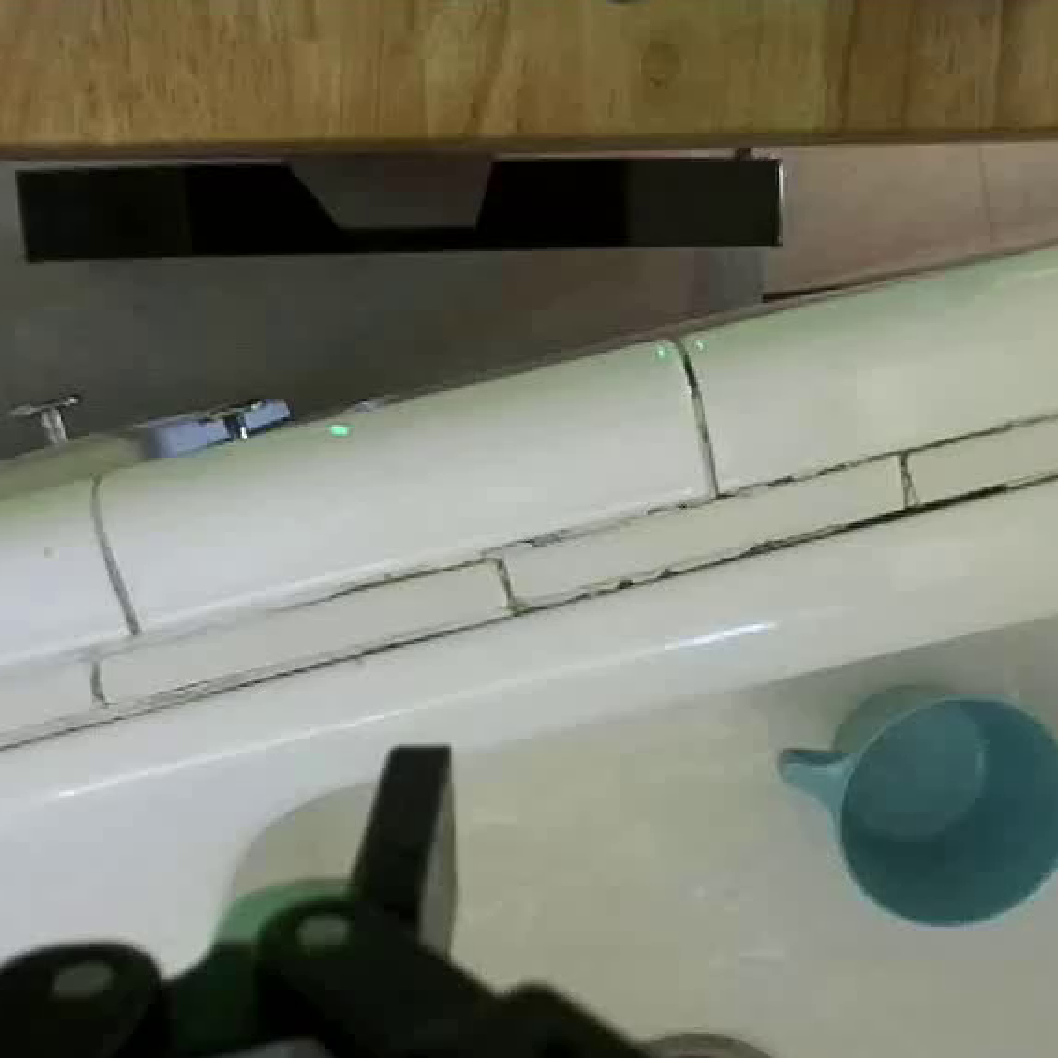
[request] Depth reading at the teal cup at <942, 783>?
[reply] approx. 0.562 metres
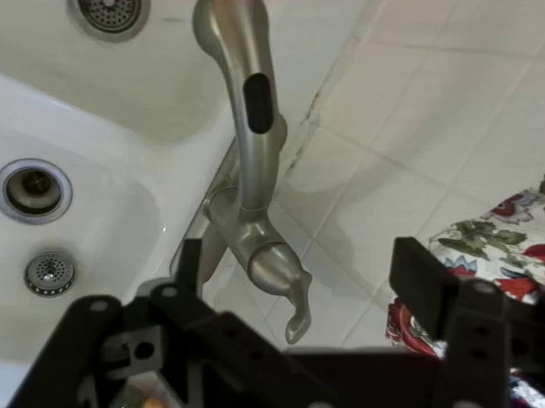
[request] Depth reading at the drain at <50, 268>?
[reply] approx. 0.699 metres
